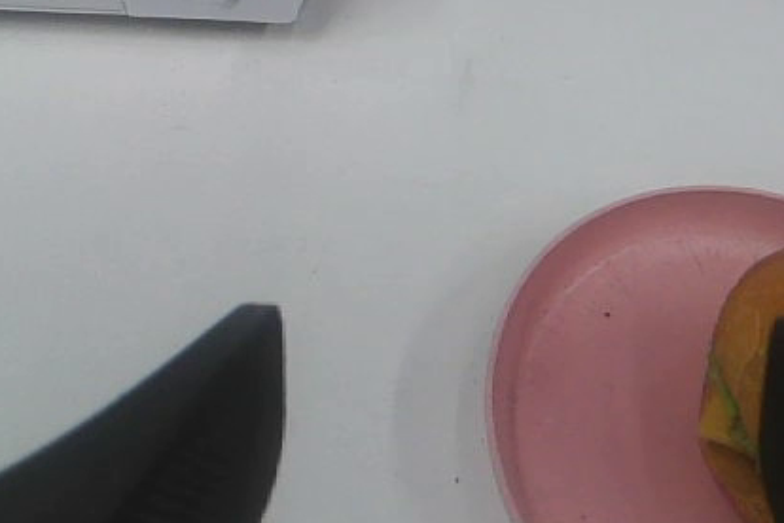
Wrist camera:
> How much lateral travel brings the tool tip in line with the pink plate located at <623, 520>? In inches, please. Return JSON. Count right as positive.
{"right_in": 1.4}
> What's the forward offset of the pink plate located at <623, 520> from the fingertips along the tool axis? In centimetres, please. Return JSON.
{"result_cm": 16.4}
